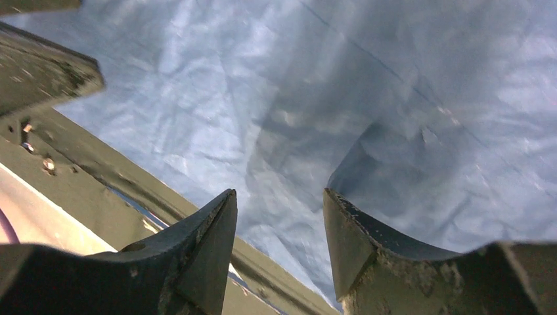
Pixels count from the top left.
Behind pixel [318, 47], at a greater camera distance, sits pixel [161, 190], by 6.8 cm.
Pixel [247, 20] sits 13.4 cm from the camera.
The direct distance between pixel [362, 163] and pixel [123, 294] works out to 11.2 cm.
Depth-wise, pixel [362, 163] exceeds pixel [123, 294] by 8.6 cm.
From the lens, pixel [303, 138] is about 14.3 cm away.
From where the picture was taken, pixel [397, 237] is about 8.3 cm away.
